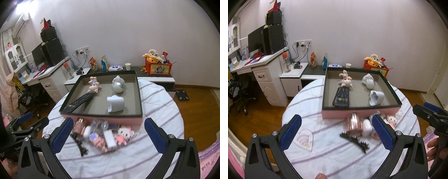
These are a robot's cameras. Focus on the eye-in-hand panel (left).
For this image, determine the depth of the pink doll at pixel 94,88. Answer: 360 mm
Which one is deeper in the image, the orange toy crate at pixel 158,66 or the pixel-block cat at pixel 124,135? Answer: the orange toy crate
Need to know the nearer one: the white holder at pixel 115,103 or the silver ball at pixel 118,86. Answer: the white holder
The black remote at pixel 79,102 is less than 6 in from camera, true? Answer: no
